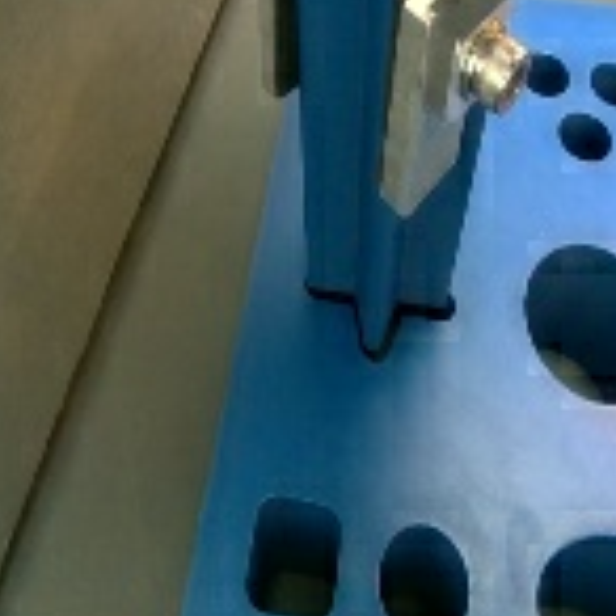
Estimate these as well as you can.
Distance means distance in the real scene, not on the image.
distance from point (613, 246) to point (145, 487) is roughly 173 millimeters
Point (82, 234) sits 261 millimeters from the camera.
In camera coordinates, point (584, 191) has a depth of 228 millimeters.
